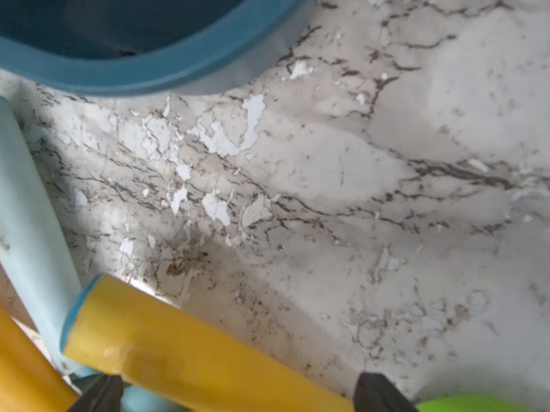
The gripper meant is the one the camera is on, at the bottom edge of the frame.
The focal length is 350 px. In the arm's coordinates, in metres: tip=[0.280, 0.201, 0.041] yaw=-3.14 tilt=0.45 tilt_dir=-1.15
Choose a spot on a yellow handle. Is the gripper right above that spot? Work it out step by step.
Yellow handle: at (204, 371)
Spot straight below the gripper: (240, 372)
Gap right in the image ≈ -0.010 m
Gap up in the image ≈ 0.002 m
Image right, in the arm's axes = (cos(yaw), sin(yaw)) = (cos(-3.14), sin(-3.14)) = (-1.000, -0.002)
Image up, in the arm's axes = (-sin(yaw), cos(yaw)) = (0.002, -1.000)
Move = gap right * image right + gap up * image up = -0.010 * (-1.000, -0.002) + 0.002 * (0.002, -1.000) = (0.010, -0.002) m
Target = tip + move = (0.280, 0.201) + (0.010, -0.002) = (0.290, 0.199) m
Length of the move = sqrt(0.010^2 + (-0.002)^2) = 0.010 m
Lined up (within 0.02 m)? 0.010 < 0.02, so yes
